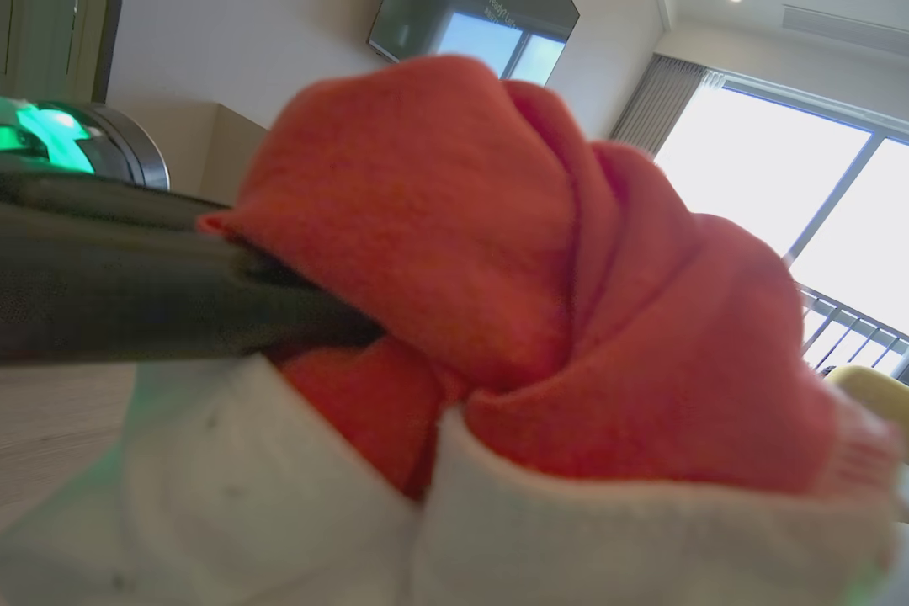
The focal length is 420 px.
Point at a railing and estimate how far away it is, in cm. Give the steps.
Pixel: (847, 337)
Opposite edges: (831, 365), (857, 311)
Span in the image = sqrt((857 - 831)^2 + (365 - 311)^2) = 60 px
True span: about 38.6 cm
Distance = focal length * true span / span in the image = 420 * 38.6 / 60 = 270.2 cm
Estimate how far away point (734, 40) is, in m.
2.809
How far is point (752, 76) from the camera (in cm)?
276.4
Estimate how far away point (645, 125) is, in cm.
309.6
